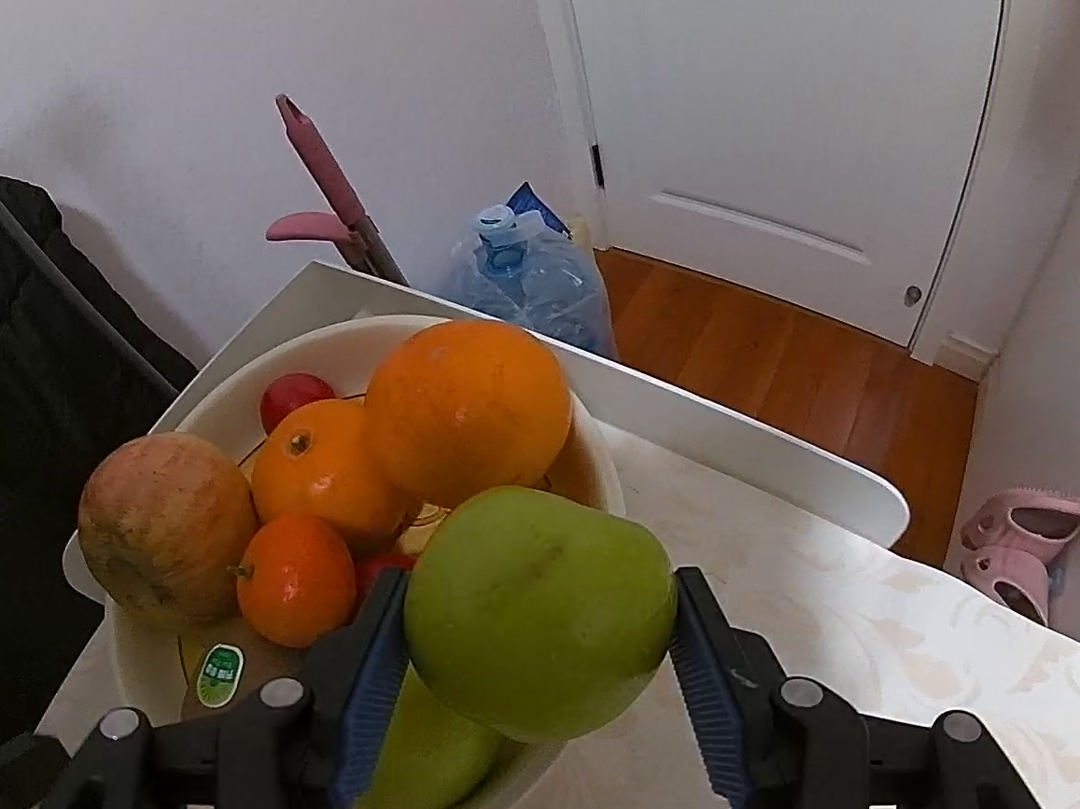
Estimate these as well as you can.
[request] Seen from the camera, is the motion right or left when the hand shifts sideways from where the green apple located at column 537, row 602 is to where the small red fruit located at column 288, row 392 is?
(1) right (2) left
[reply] 2
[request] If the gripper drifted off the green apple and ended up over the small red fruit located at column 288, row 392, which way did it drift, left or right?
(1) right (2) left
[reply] 2
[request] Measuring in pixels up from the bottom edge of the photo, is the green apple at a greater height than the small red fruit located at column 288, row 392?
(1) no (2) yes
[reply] 1
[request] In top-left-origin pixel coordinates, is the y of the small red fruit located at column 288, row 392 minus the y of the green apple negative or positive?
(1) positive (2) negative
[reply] 2
